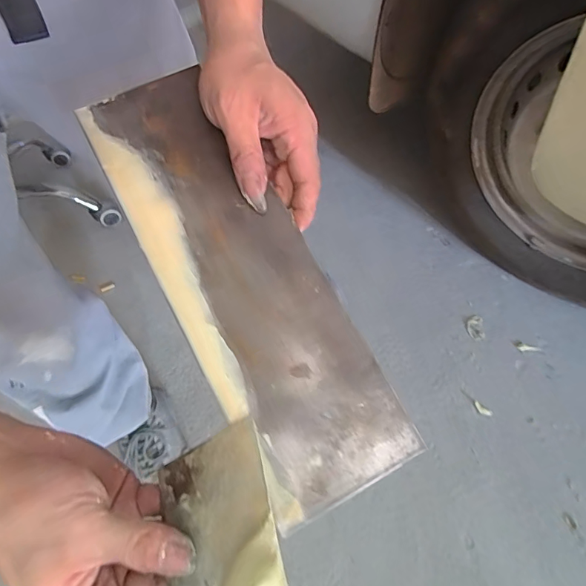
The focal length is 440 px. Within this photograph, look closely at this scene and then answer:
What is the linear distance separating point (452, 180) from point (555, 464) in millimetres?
521

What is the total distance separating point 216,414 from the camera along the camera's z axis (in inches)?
31.35

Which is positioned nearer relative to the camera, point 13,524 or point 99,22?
point 13,524

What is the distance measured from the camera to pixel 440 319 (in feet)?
2.857

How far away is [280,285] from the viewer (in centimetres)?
29.1

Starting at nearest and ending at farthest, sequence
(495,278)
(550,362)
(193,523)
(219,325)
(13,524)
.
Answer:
(13,524)
(193,523)
(219,325)
(550,362)
(495,278)

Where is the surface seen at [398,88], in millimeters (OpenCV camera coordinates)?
(201, -389, 843)

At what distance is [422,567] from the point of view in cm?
63.8

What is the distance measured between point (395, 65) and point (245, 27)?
0.590m

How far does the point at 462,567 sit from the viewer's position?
63.1 cm

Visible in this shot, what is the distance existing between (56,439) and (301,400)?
0.147 meters

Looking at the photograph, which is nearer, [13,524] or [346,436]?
[13,524]

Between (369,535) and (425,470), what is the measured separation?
0.134 m

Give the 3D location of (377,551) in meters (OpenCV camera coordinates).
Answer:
(0.126, 0.384, 0.658)

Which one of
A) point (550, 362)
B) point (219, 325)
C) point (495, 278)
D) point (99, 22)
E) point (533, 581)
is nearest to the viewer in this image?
point (219, 325)

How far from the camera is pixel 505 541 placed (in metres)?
0.642

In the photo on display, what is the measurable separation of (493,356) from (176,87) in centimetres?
71.3

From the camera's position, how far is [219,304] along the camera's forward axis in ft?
0.941

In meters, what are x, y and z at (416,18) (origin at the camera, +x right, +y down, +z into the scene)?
(0.205, -0.456, 0.735)

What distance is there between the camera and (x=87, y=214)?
3.606ft

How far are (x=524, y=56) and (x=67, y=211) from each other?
99.7 cm

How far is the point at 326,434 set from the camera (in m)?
0.268
